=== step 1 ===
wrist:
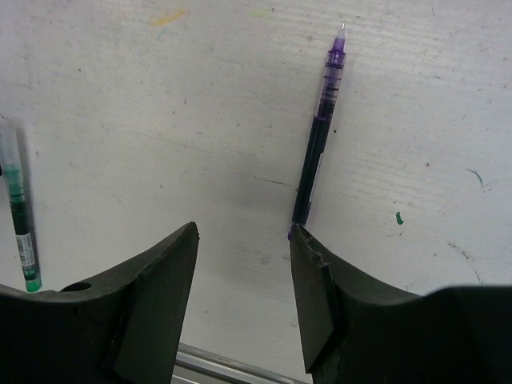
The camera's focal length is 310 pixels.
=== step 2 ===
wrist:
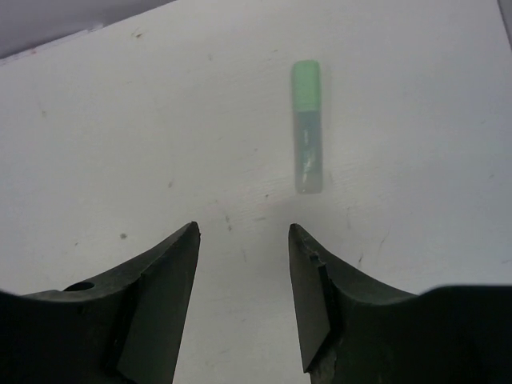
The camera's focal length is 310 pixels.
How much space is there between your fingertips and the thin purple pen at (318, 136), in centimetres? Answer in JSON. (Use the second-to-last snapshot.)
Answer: {"estimate_cm": 6.6}
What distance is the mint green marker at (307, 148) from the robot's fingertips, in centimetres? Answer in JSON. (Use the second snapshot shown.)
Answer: {"estimate_cm": 15.0}
